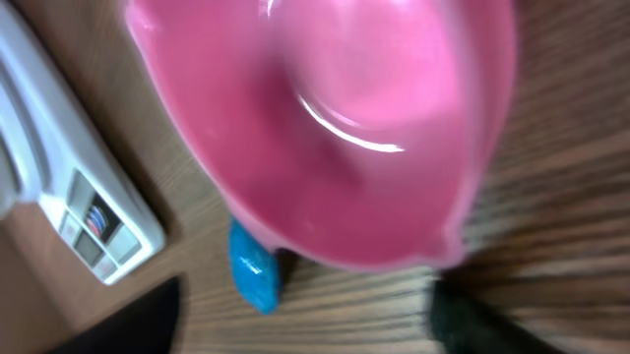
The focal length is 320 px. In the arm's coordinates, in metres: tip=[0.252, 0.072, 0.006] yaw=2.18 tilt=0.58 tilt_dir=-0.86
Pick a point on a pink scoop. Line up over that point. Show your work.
Pink scoop: at (336, 97)
Spot straight below the gripper: (347, 250)
Gap right in the picture: about -0.004 m
Gap up in the picture: about 0.053 m
Picture right, in the arm's axes = (cos(yaw), sin(yaw)) = (cos(2.18), sin(2.18)) = (-0.572, 0.820)
Picture up, in the arm's axes = (-sin(yaw), cos(yaw)) = (-0.820, -0.572)
Move = gap right * picture right + gap up * picture up = -0.004 * (-0.572, 0.820) + 0.053 * (-0.820, -0.572) = (-0.041, -0.034) m
Goal = tip + move = (0.252, 0.072) + (-0.041, -0.034) = (0.211, 0.038) m
Length of the move = sqrt((-0.041)^2 + (-0.034)^2) = 0.053 m
Lined up before moving (within 0.02 m)? 0.053 >= 0.02, so no
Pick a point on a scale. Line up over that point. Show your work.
Scale: at (62, 173)
Spot straight below the gripper: (347, 250)
Gap right in the picture: about -0.184 m
Gap up in the picture: about -0.014 m (as if seen from straight overhead; perspective puts the point's pixel above the landing spot)
Picture right, in the arm's axes = (cos(yaw), sin(yaw)) = (cos(2.18), sin(2.18)) = (-0.572, 0.820)
Picture up, in the arm's axes = (-sin(yaw), cos(yaw)) = (-0.820, -0.572)
Move = gap right * picture right + gap up * picture up = -0.184 * (-0.572, 0.820) + (-0.014) * (-0.820, -0.572) = (0.117, -0.143) m
Goal = tip + move = (0.252, 0.072) + (0.117, -0.143) = (0.369, -0.071) m
Length of the move = sqrt(0.117^2 + (-0.143)^2) = 0.185 m
Lined up before moving (within 0.02 m)? 0.185 >= 0.02, so no
